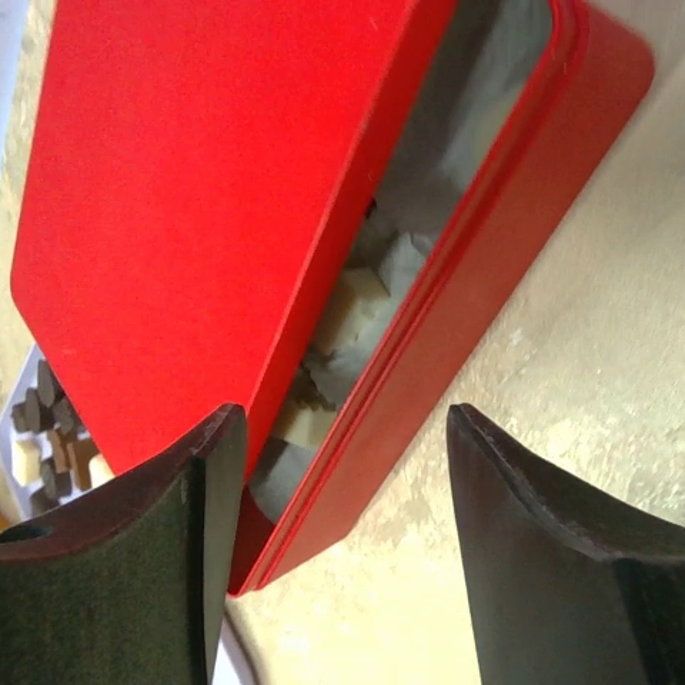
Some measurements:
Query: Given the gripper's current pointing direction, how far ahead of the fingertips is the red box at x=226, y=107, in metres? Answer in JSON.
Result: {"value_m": 0.089}
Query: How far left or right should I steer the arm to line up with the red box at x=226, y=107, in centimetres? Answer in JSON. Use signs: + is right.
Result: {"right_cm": -3.6}
